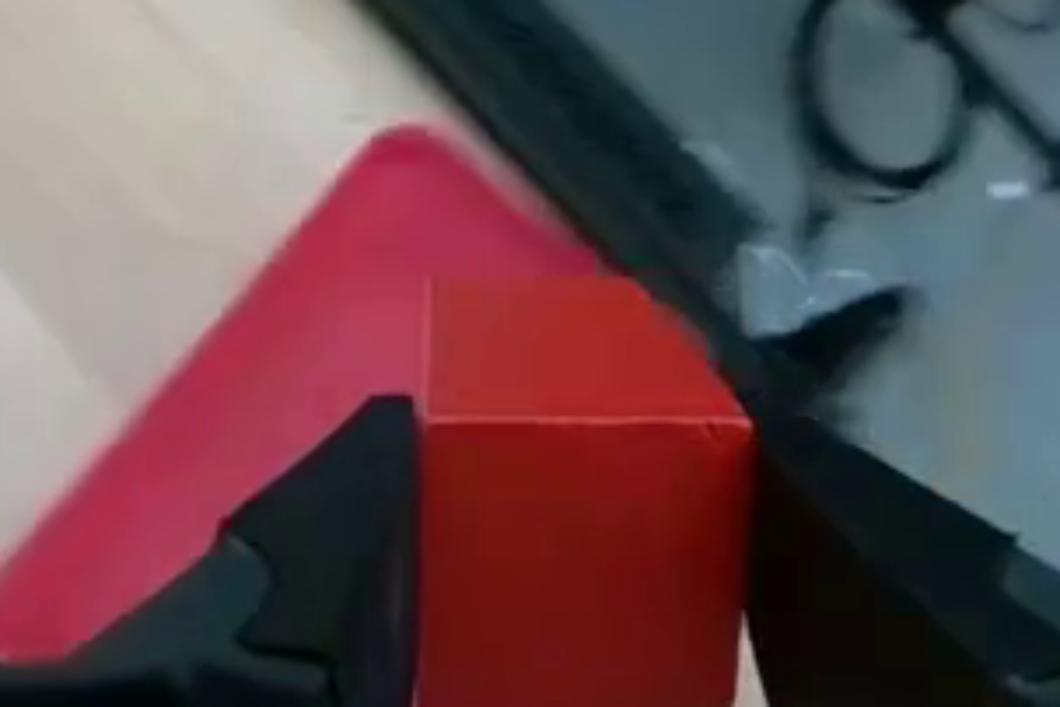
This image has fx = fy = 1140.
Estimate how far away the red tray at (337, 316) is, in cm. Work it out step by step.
Actual span: about 17.5 cm
Edge pixels: (25, 540), (500, 192)
Span in the image = sqrt((500 - 25)^2 + (540 - 192)^2) = 589 px
Depth = focal length * actual span / span in the image = 1140 * 17.5 / 589 = 33.9 cm
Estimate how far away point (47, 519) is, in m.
0.34
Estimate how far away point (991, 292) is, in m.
1.59
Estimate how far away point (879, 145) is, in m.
1.57
